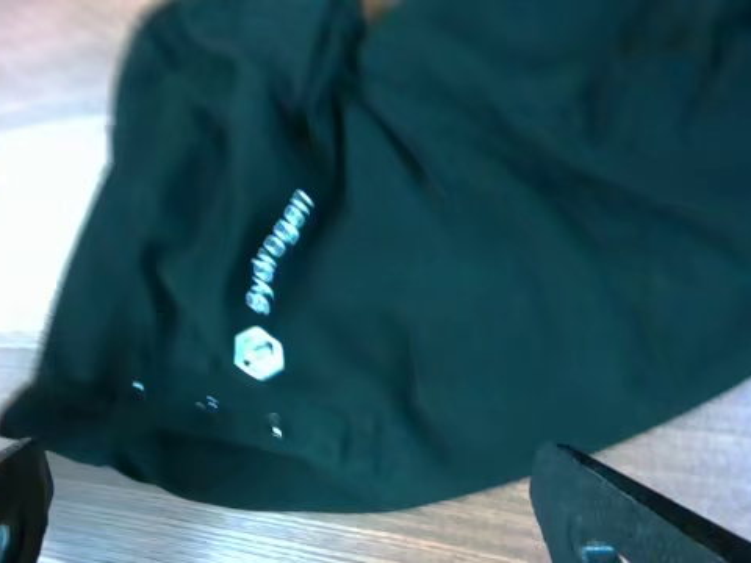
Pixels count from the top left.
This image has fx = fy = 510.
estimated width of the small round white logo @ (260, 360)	2.4 cm
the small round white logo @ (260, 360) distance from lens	26.0 cm
